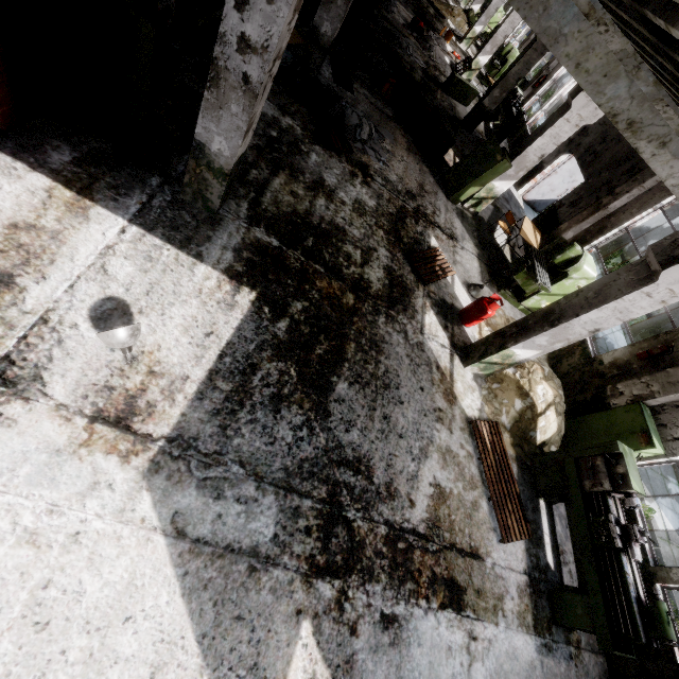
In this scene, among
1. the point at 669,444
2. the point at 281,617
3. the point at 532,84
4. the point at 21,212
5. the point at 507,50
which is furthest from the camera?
the point at 507,50

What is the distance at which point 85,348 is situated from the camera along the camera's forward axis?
362cm

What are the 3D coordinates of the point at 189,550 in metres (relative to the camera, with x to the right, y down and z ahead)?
(-1.49, 2.09, 3.36)

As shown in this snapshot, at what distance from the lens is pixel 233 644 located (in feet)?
10.6

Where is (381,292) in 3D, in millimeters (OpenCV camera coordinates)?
(823, -927, 6664)

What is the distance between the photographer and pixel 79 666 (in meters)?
2.68

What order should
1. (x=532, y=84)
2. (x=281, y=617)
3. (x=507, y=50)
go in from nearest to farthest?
(x=281, y=617) → (x=532, y=84) → (x=507, y=50)

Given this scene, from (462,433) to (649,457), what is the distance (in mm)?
3695

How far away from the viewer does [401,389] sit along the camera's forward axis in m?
5.83

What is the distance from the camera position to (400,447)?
5.29 metres

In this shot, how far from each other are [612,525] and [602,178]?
10.4 meters

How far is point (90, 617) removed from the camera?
9.26 ft

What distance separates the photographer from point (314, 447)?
178 inches

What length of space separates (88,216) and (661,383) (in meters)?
9.99

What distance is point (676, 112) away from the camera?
3.14 meters

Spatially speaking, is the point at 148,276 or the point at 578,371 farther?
the point at 578,371

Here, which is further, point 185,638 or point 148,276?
point 148,276

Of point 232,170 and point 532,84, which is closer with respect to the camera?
point 232,170

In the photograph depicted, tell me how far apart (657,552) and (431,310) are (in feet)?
26.0

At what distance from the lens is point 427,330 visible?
22.7ft

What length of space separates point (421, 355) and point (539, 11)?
4.76 m

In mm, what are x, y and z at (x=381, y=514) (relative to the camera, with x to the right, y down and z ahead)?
(572, 2382, 4633)

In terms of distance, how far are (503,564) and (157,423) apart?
18.2ft
